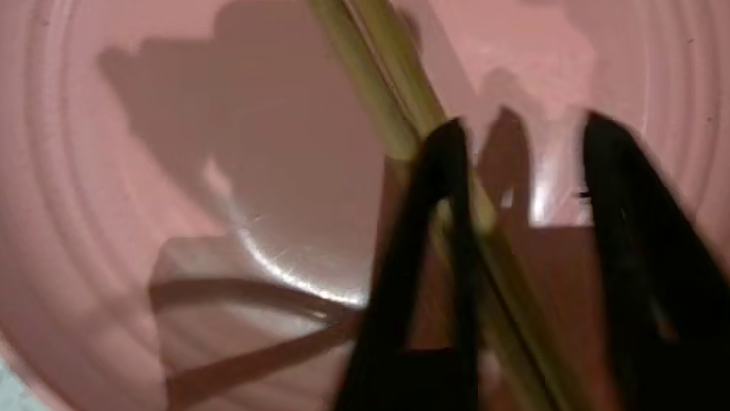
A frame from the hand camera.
From the camera, how far is the surface at (196, 67)?

17.9 cm

Quick one: depth of the surface at (313, 85)?

17.6 cm

Any idea how far the surface at (499, 148) is from the surface at (216, 171)?

7.1 cm

